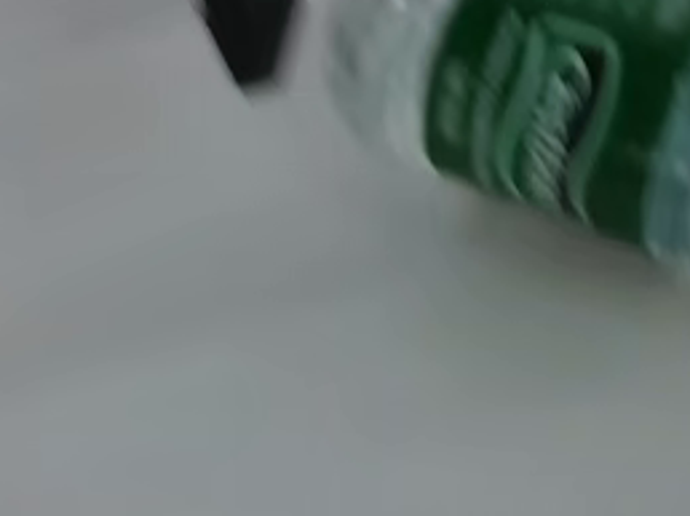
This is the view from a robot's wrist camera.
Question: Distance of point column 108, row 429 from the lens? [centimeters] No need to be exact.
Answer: 36 centimeters

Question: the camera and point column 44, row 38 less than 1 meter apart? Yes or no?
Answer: yes

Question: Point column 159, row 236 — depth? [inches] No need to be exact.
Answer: 15 inches

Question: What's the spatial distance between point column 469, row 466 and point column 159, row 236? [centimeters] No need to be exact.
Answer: 10 centimeters

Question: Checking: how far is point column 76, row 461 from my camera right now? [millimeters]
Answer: 355 millimeters

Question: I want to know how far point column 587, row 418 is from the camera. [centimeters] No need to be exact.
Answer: 34 centimeters

